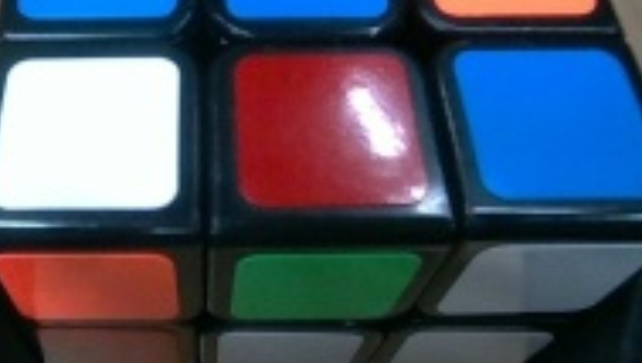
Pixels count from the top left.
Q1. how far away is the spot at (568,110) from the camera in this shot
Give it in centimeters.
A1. 7.1

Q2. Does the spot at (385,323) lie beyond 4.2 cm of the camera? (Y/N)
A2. Y

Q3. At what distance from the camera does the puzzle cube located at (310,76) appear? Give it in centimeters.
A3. 7.0

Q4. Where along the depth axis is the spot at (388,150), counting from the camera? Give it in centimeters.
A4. 6.7

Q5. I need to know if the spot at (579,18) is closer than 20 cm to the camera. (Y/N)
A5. Y

